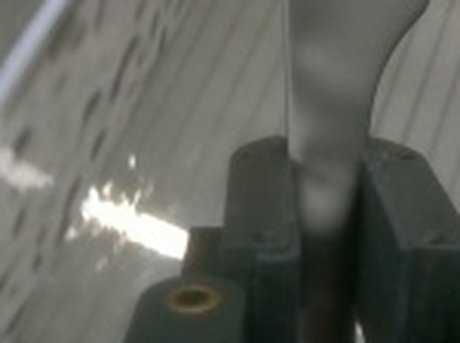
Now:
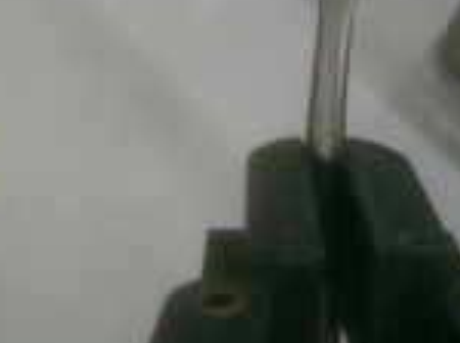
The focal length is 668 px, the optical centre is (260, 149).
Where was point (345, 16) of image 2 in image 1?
moved
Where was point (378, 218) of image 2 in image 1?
on the gripper
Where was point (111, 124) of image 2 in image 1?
out of view
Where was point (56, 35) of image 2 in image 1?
out of view
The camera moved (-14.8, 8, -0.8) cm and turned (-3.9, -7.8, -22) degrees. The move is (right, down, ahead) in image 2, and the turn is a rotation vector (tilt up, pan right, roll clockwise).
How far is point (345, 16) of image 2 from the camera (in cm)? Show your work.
Same point in image 1: it moved, so can't triangulate
Depth ≈ 10.4 cm
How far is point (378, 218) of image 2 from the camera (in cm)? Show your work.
Same point in image 1: it moves with the camera, so can't triangulate
Depth ≈ 8.1 cm
